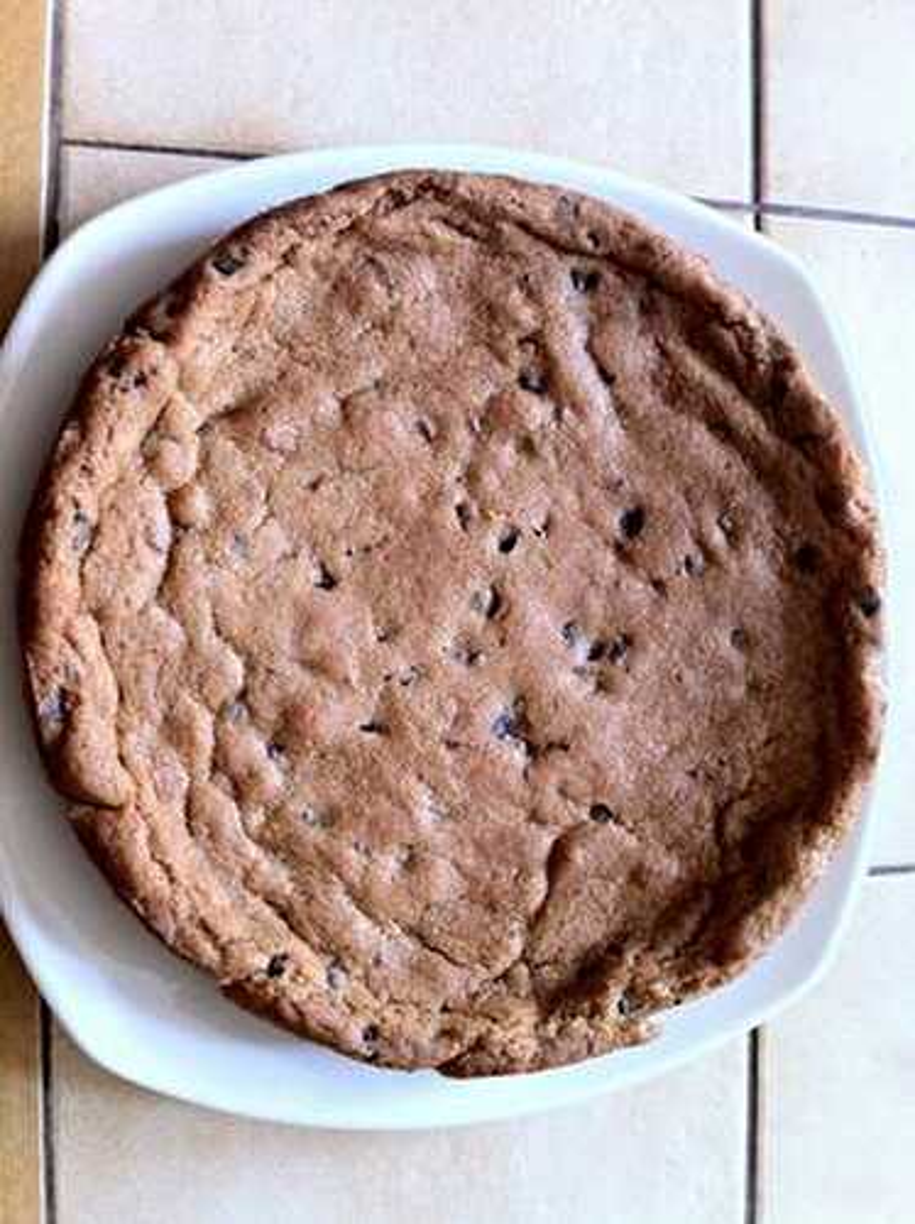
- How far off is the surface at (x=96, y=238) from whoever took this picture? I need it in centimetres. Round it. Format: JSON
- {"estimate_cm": 78}
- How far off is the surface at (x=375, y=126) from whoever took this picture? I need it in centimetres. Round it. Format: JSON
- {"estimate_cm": 83}
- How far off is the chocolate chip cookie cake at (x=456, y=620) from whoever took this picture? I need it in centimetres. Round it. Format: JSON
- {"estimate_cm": 80}
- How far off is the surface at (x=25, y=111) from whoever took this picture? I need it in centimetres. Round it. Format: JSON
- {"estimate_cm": 81}
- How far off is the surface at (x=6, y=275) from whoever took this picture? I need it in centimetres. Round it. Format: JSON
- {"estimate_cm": 80}
